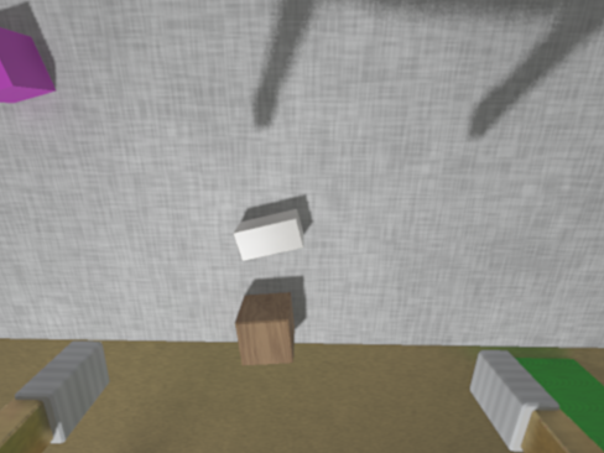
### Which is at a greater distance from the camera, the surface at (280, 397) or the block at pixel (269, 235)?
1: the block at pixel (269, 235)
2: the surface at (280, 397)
2

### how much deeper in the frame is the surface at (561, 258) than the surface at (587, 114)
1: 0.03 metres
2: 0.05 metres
1

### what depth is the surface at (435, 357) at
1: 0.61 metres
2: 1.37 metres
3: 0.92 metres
2

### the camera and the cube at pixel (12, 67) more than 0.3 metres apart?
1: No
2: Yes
1

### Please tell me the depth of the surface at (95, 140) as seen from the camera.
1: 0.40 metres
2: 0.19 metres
2

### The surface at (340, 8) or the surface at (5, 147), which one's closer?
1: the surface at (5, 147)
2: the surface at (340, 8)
2

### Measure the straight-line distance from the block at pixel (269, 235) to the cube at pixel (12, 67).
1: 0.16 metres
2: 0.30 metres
1

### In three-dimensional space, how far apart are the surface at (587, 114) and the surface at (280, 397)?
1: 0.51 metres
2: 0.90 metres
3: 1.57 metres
3

